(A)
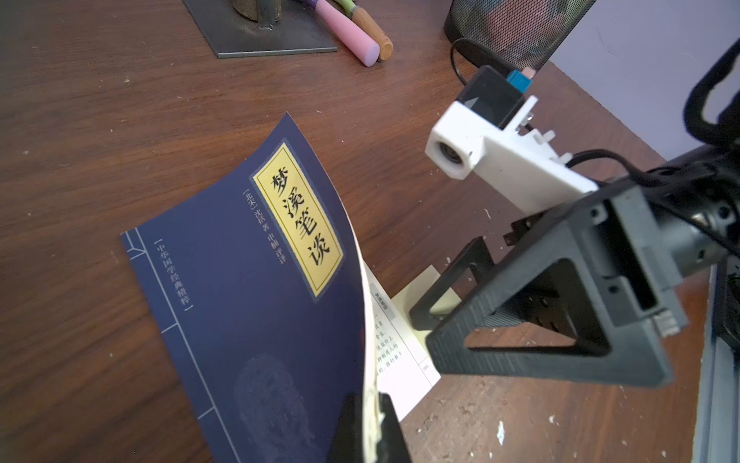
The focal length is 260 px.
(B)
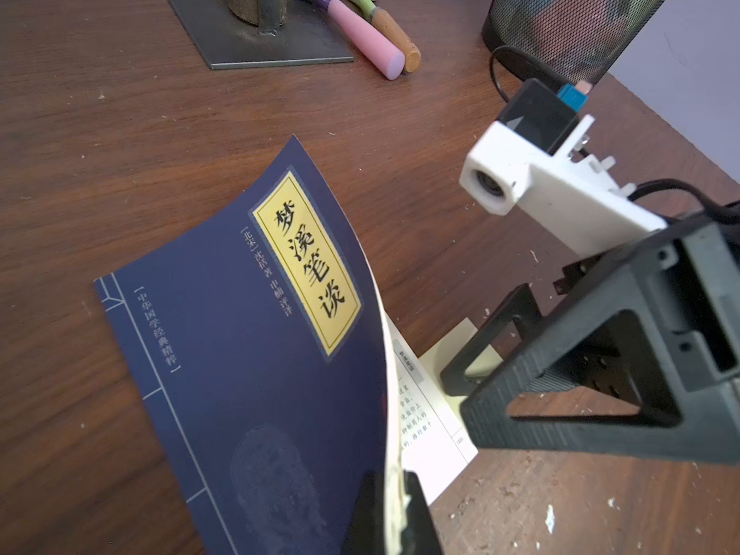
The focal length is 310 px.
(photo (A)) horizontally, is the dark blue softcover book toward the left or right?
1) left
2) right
1
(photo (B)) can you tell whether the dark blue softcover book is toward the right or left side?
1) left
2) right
1
